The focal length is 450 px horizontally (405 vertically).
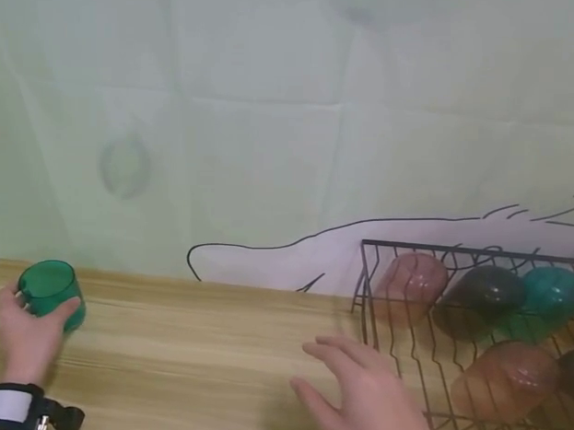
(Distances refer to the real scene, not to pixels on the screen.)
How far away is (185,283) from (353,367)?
357mm

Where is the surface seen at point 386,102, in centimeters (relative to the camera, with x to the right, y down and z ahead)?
(9.8, -12.7, 50.4)

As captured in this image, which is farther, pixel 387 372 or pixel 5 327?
pixel 5 327

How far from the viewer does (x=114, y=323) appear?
0.604 metres

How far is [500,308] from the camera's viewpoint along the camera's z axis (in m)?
0.587

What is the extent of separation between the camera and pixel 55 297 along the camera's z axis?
534mm

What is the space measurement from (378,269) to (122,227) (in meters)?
0.364

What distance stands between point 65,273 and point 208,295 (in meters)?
0.217

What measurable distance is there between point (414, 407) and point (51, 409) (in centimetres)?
35.5

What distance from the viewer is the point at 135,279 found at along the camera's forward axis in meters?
0.669

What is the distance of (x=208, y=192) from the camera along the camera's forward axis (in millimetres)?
566

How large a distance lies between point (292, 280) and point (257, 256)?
2.96 inches

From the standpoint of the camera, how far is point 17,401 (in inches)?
15.38

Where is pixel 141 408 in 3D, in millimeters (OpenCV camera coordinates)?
(-177, 265, 514)

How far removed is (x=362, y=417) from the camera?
367 millimetres

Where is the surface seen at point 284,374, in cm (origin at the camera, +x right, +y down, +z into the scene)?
(-0.3, 23.5, 58.9)

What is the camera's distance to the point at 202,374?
0.566 meters

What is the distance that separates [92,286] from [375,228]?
420mm

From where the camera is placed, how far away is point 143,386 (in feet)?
1.759

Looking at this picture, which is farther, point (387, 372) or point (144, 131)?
point (144, 131)
